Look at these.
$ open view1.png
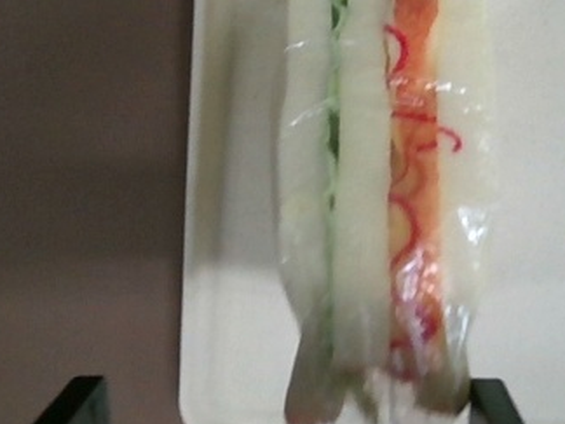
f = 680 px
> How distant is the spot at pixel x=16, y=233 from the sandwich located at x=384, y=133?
~0.164 metres.
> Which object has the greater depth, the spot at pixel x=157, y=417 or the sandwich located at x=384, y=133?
The spot at pixel x=157, y=417.
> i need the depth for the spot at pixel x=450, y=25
~0.133 metres.
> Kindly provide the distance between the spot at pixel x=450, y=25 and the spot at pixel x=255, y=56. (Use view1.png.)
~0.093 metres.
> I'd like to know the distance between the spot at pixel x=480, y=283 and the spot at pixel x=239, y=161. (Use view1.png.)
~0.118 metres.
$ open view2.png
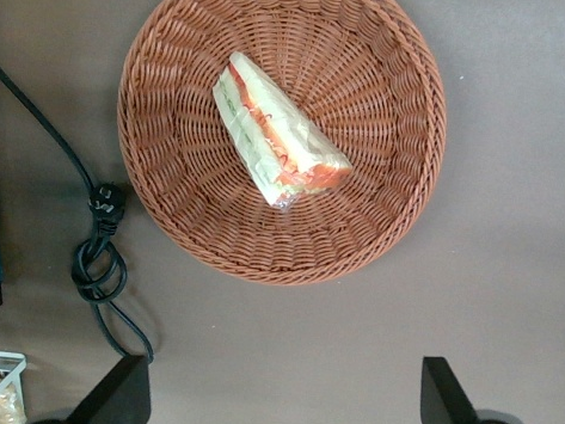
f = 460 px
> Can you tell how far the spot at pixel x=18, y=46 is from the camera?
~0.476 metres.
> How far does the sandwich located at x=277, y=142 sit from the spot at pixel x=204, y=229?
~0.155 metres.
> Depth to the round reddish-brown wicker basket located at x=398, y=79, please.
~0.413 metres.
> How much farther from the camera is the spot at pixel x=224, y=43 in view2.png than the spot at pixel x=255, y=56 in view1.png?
0.222 metres.
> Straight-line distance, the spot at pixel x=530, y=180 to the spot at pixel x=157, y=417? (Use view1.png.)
~0.179 metres.
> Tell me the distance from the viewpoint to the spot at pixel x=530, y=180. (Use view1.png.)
~0.236 metres.
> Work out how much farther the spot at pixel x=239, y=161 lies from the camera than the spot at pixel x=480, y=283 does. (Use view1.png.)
~0.101 metres.
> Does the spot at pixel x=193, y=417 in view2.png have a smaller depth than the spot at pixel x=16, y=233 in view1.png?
No.
